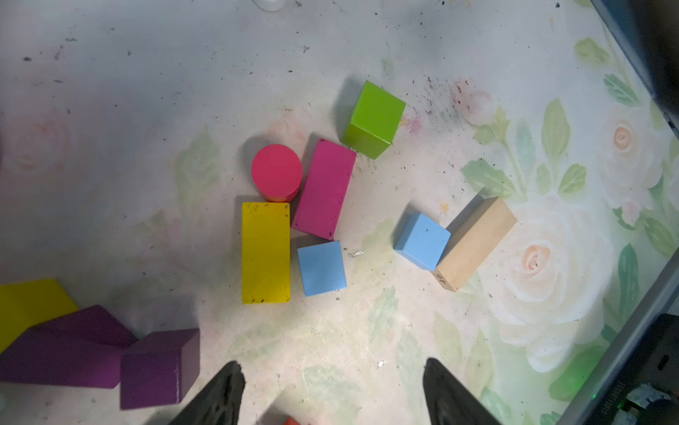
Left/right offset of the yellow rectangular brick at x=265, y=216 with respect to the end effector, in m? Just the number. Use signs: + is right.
-0.04
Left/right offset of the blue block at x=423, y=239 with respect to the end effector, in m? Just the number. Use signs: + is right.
0.06
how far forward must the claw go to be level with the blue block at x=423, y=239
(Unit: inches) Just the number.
3
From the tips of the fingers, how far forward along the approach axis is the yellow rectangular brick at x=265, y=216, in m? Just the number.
0.07
